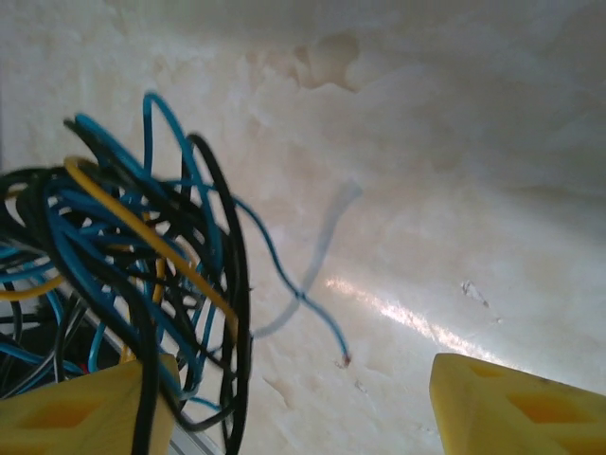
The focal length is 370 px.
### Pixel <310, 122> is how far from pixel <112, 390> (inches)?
approximately 6.2 inches

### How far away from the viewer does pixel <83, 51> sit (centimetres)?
approximately 33.4 centimetres

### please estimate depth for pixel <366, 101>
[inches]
approximately 6.9 inches

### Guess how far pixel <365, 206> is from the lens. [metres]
approximately 0.182 metres

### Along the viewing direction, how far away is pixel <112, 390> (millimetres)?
approximately 72 millimetres

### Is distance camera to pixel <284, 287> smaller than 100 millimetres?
no

